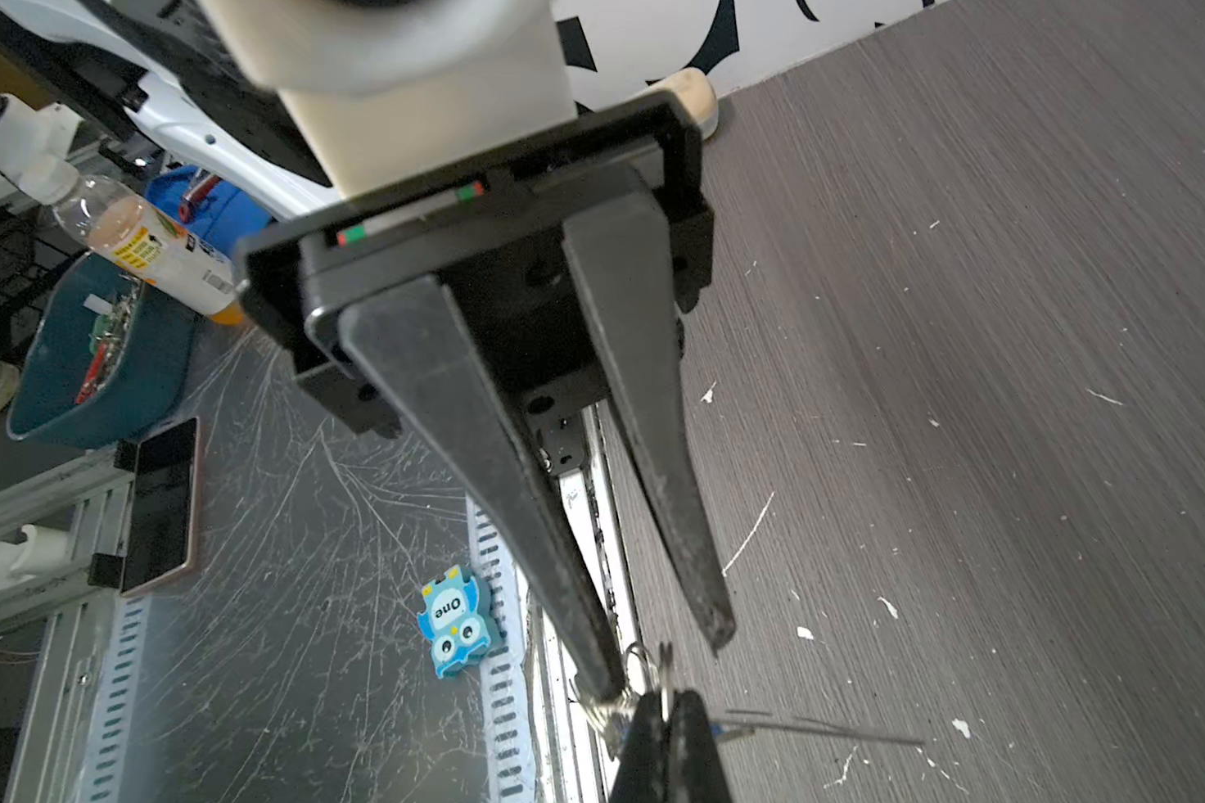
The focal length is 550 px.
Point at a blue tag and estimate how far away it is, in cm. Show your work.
Pixel: (455, 618)
Edges: (443, 579), (473, 661)
Size in pixels = sqrt((473 - 443)**2 + (661 - 579)**2) = 87 px
True size ~ 6.4 cm
Distance = focal length * true size / size in pixels = 550 * 6.4 / 87 = 40.5 cm
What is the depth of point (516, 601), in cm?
43.9
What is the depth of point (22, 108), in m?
0.856
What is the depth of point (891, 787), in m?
0.341
